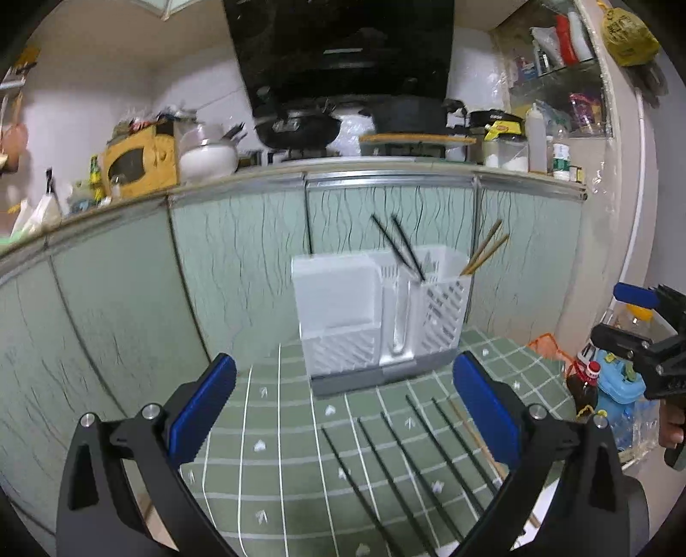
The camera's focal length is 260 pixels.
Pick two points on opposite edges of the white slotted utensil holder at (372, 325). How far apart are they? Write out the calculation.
Physical size ≈ 19.3 cm
Opposite edges: (377, 250), (395, 380)
Apparent size = √((395 - 377)² + (380 - 250)²) = 131 px
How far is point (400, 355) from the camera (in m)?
0.366
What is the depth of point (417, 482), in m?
0.221
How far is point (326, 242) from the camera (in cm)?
68.9
